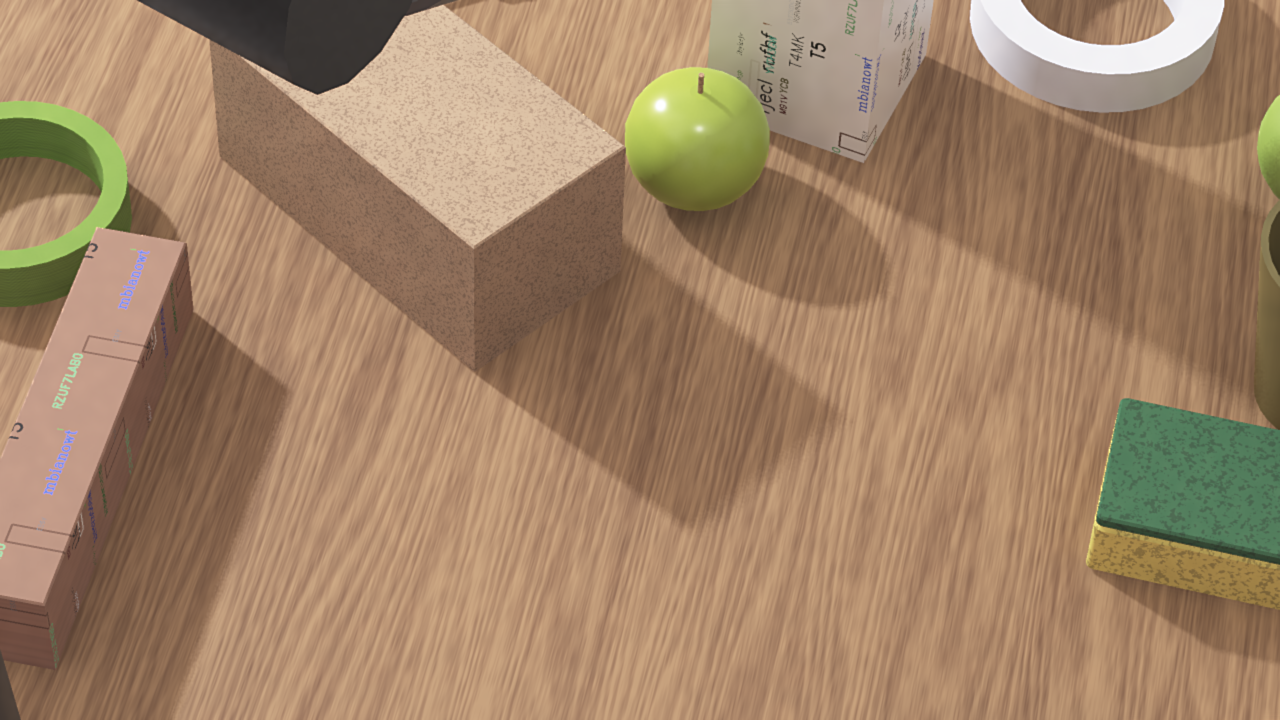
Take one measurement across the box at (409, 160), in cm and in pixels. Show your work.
Real size ≈ 11.1 cm
Endpoints: (333, 251), (502, 51)
Apparent size = √((502 − 333)² + (251 − 51)²) = 262 px
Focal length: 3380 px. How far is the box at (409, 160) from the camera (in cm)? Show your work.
Depth = focal length × real size / apparent size = 3380 × 11.1 / 262 = 143.2 cm
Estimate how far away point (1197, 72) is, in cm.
150.1
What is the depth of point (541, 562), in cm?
132.1
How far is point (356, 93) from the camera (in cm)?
137.5
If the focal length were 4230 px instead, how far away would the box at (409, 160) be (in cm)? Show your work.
Depth = focal length × real size / apparent size = 4230 × 11.1 / 262 = 179.2 cm
